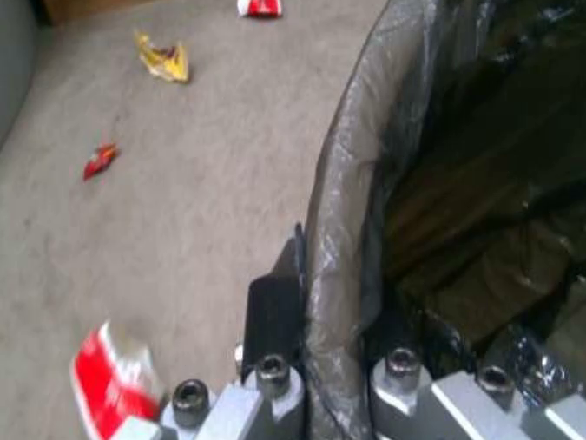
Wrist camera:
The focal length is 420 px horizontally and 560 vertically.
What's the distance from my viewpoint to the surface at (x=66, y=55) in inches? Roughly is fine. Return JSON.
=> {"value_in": 43}
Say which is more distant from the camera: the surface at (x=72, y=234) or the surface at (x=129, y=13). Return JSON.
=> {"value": "surface at (x=129, y=13)"}
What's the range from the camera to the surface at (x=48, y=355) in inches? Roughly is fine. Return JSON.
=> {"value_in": 22}
